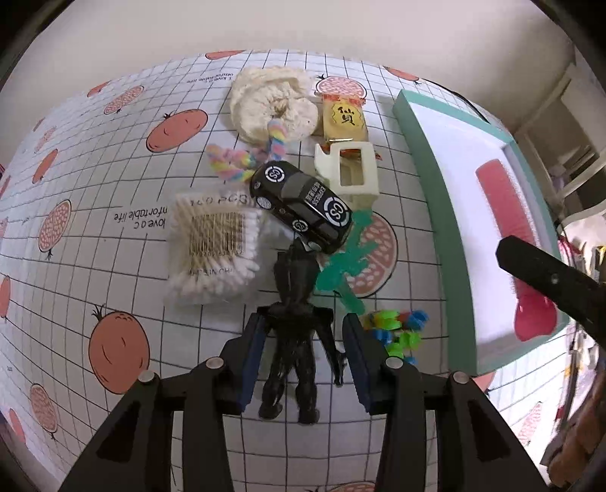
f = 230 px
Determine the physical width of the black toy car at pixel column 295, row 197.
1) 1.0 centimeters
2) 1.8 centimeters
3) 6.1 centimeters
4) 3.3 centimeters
4

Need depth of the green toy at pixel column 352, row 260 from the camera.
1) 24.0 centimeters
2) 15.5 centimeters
2

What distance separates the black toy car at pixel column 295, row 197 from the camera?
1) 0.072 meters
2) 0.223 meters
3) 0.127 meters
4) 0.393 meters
3

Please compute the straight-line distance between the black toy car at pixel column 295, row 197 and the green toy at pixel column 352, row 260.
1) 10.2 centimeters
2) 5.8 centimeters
2

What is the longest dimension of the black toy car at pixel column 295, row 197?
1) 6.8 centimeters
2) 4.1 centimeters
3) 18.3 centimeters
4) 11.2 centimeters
1

